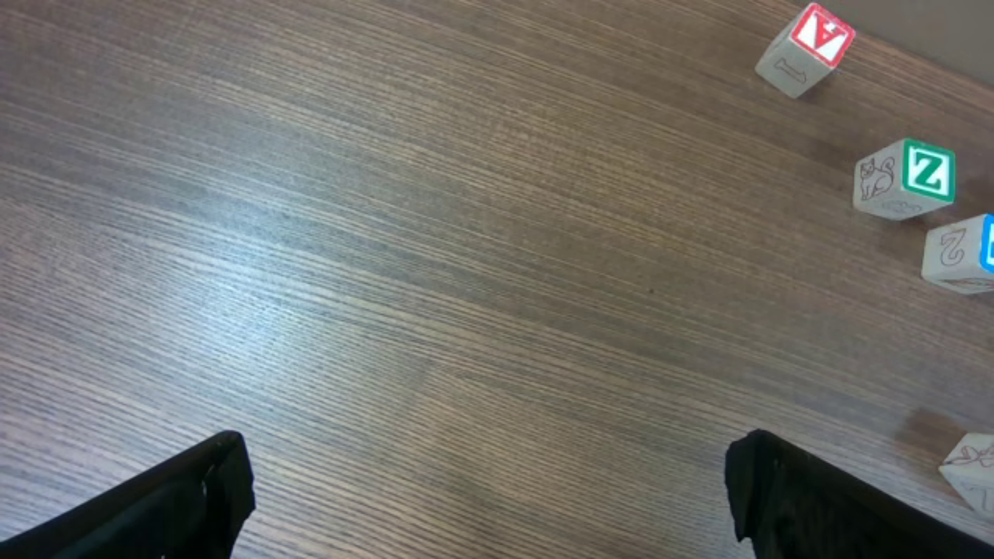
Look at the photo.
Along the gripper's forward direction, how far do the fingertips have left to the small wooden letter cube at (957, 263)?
Estimated 6.7 inches.
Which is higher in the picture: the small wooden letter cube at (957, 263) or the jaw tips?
The small wooden letter cube at (957, 263) is higher in the picture.
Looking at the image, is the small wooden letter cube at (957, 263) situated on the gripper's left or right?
That's right.
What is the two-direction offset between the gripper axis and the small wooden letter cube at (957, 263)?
It's 9.5 inches to the right and 1.4 inches down in the gripper's frame.
